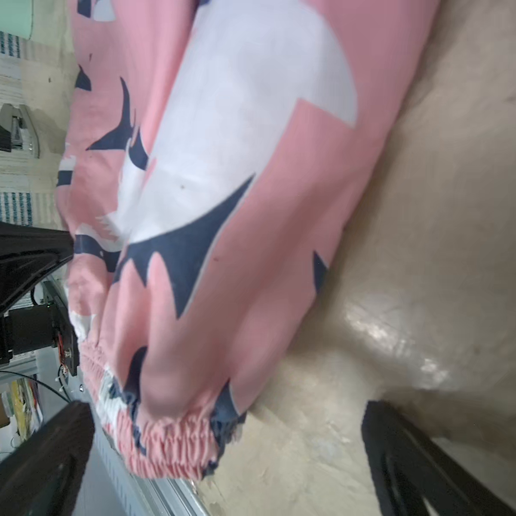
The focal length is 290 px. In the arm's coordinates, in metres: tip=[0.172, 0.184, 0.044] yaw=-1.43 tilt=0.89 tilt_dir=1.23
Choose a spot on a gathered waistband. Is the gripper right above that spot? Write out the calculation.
Gathered waistband: pixel (177, 442)
Where the gripper would land: (235, 418)
Error right in the image ≈ -0.015 m
Error up in the image ≈ -0.010 m
Image right, in the arm's axes = (cos(yaw), sin(yaw)) = (cos(-1.43), sin(-1.43)) = (0.140, -0.990)
Image up, in the arm's axes = (-sin(yaw), cos(yaw)) = (0.990, 0.140)
Move = error right · image right + error up · image up = -0.015 · (0.140, -0.990) + (-0.010) · (0.990, 0.140) = (-0.012, 0.013) m
Goal = tip + move = (0.172, 0.184) + (-0.012, 0.013) = (0.160, 0.197) m
Distance to move = √((-0.012)² + 0.013²) = 0.018 m
Lined up (within 0.02 m)? 0.018 < 0.02, so yes
